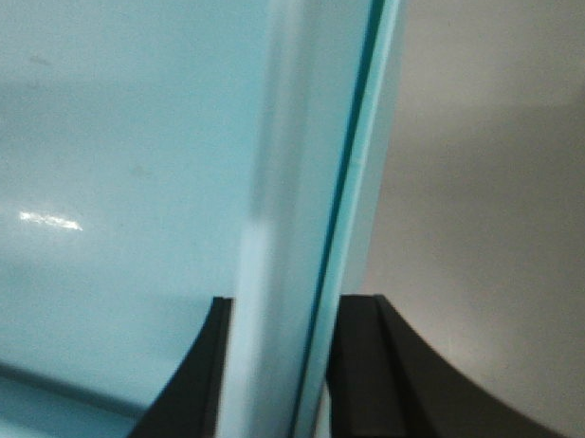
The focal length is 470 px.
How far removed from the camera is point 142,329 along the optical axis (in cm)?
17.0

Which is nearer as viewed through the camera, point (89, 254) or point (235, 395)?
point (235, 395)

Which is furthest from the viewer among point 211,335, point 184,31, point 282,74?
point 184,31

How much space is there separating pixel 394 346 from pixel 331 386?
0.058 feet

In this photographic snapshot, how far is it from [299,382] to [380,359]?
0.74 inches

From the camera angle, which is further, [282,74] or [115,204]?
[115,204]

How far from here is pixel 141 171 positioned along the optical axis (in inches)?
6.55

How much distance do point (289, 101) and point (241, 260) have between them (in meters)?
0.088

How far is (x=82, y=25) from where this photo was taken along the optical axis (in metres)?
0.176

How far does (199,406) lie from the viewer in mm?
76

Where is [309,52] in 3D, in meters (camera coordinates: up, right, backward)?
(0.028, 0.003, -0.077)

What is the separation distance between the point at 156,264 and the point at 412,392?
11.4cm

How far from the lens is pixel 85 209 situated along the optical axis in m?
0.173

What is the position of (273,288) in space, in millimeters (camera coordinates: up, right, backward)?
(-12, -3, -78)

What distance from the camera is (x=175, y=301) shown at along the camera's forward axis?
6.57 inches

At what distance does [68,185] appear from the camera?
176mm

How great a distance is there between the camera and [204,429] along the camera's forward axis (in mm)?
71

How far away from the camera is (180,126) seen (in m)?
0.163

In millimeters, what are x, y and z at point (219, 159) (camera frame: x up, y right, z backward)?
(21, -25, -161)

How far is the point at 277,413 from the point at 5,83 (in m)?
0.181

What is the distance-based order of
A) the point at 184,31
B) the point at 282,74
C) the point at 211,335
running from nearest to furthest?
the point at 282,74
the point at 211,335
the point at 184,31

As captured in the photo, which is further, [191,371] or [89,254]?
[89,254]
